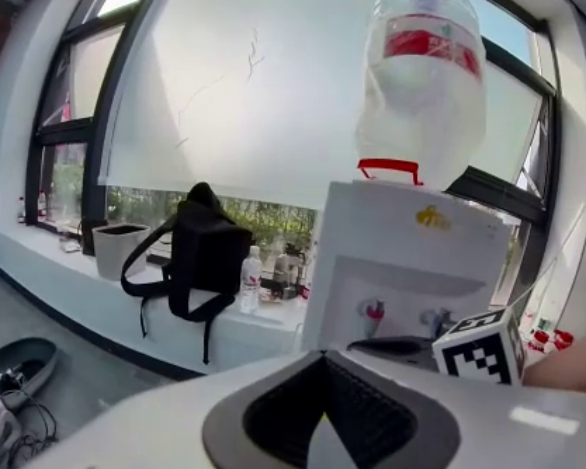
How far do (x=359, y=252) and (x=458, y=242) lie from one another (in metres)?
0.146

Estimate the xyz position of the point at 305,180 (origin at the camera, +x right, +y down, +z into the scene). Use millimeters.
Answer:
(55, -249, 960)

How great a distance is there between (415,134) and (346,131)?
0.699 meters

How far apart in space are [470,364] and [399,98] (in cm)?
36.3

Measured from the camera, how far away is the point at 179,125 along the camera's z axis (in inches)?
38.86

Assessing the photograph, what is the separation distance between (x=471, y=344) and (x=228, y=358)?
784 millimetres

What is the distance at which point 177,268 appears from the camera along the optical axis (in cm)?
66.7

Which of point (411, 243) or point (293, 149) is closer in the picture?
point (411, 243)

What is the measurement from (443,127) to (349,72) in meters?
0.847

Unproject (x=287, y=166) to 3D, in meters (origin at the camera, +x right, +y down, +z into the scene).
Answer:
(-0.030, -0.313, 0.959)

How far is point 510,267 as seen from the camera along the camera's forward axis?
947mm

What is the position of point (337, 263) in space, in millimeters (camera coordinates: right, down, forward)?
(60, 39, 279)

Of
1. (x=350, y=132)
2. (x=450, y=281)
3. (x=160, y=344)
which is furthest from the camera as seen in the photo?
(x=350, y=132)

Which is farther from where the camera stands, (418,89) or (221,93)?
(221,93)

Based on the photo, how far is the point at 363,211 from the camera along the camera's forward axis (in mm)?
262

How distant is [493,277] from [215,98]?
1.233m

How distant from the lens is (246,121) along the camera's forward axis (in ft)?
3.110

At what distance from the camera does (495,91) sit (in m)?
0.765

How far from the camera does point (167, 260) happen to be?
1034mm

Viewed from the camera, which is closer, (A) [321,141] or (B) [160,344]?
(B) [160,344]

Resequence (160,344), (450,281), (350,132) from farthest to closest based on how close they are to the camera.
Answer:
(350,132) > (160,344) > (450,281)

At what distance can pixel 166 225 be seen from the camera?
70.2 centimetres

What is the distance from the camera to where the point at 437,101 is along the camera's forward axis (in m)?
0.251
